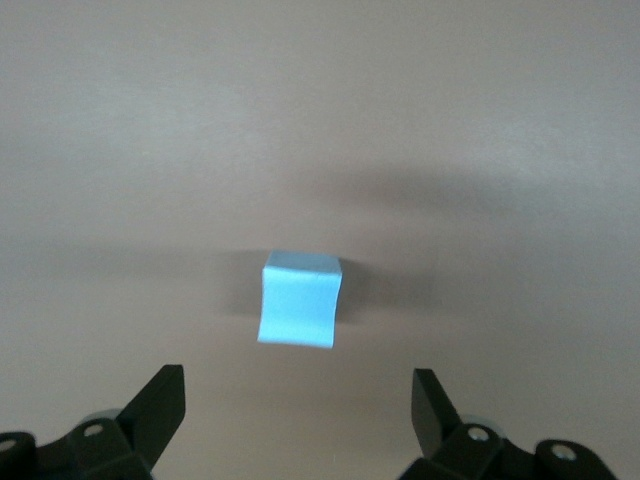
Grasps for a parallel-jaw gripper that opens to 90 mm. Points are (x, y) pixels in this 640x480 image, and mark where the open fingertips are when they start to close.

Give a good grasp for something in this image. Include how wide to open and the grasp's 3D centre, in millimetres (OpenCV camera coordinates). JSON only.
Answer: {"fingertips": [[253, 290], [346, 299]], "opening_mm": 78, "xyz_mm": [-19, 42, 324]}

